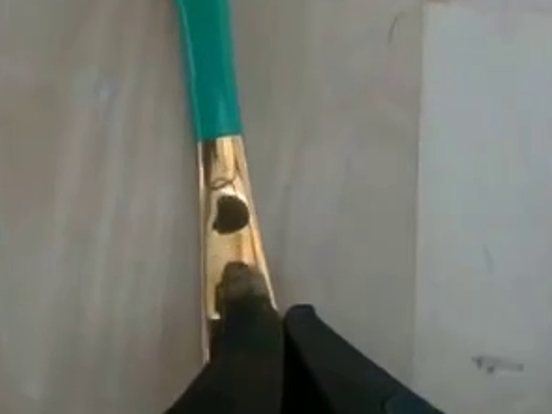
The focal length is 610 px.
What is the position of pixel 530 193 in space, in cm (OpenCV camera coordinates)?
(4.1, -0.2, 10.1)

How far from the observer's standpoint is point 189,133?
0.10 metres

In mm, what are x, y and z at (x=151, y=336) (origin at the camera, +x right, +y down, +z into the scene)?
(-20, 21, 94)

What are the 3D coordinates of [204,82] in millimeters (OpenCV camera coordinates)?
(-12, -20, 99)

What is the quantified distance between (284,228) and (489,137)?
0.121 feet

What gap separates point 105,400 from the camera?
0.300ft

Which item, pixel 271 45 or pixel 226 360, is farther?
pixel 271 45

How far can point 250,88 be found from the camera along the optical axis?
0.332 feet

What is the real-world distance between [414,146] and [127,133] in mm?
47

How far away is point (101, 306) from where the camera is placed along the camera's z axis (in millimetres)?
94

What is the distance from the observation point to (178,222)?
0.10 m

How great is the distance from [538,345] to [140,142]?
0.231ft

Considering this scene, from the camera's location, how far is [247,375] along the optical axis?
2.93 inches

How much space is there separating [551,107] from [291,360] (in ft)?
0.20

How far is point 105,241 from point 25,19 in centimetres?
4.0

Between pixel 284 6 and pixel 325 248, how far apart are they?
1.64 inches

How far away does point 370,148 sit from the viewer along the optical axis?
0.329ft

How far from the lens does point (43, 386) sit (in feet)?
0.30

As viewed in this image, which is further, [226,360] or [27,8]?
[27,8]

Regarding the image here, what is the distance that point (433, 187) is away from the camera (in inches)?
3.93
